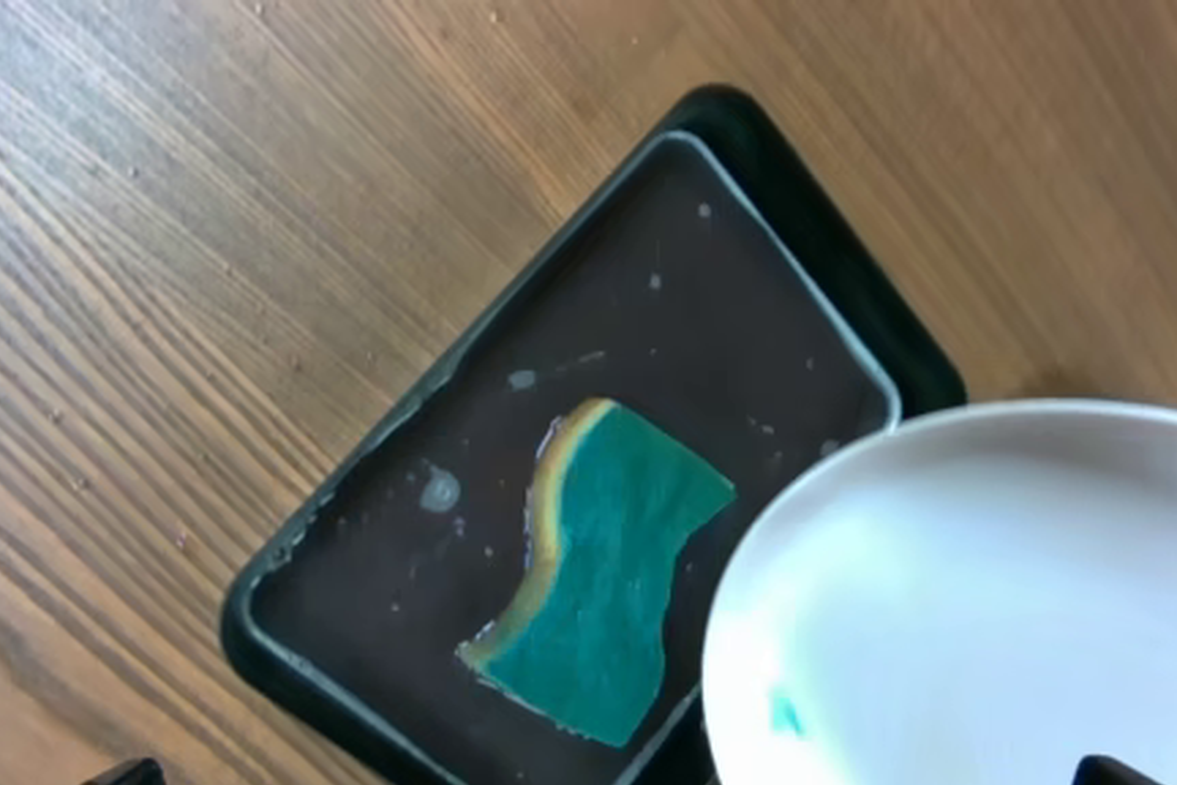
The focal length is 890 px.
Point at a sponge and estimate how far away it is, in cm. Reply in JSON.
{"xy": [600, 571], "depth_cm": 34.7}
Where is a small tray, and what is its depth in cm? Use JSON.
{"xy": [431, 491], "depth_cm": 32.6}
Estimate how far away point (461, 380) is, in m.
0.326
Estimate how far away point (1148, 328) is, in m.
0.481
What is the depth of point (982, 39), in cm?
41.6
